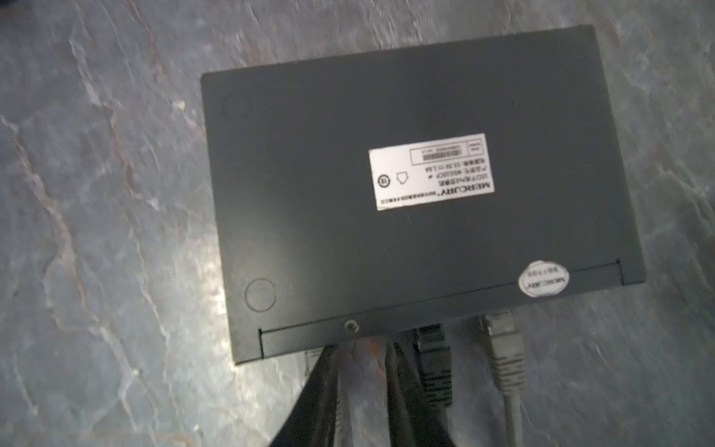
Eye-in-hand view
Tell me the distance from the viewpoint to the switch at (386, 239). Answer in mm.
94
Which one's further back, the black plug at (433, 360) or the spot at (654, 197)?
spot at (654, 197)
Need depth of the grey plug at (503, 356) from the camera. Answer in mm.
103
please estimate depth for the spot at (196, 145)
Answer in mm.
116
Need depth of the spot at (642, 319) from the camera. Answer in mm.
121
